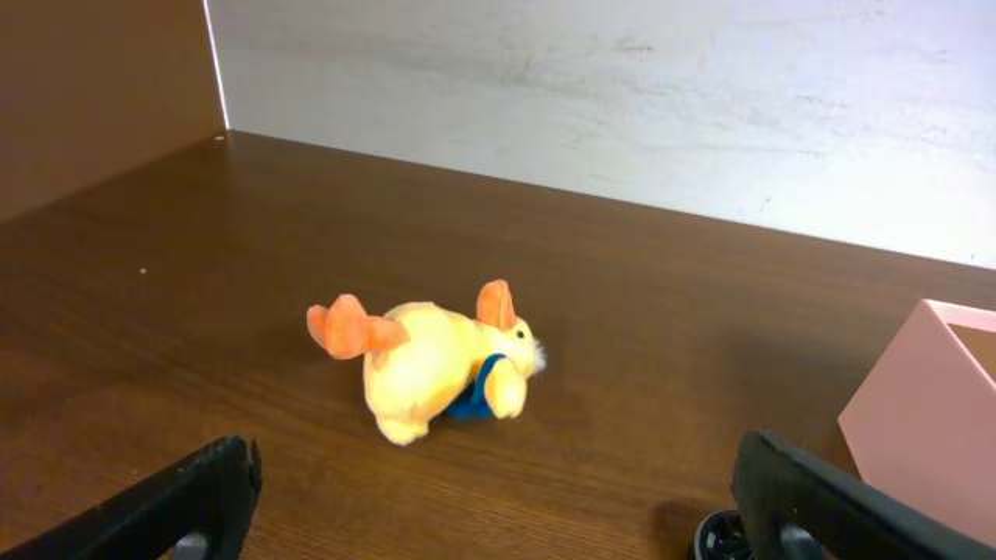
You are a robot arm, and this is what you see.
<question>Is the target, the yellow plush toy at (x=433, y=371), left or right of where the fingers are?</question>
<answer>left</answer>
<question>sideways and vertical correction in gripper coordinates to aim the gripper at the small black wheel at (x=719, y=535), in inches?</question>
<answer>right 4 in, then down 6 in</answer>
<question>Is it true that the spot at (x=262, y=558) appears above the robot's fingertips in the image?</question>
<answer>no</answer>
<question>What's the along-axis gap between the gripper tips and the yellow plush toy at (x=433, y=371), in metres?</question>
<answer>about 0.15 m</answer>
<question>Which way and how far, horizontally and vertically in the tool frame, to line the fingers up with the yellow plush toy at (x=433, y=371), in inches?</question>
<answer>left 1 in, then down 4 in</answer>
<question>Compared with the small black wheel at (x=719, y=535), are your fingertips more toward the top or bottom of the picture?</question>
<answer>top</answer>
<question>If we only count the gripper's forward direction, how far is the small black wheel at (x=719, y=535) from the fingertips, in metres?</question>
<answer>about 0.09 m</answer>
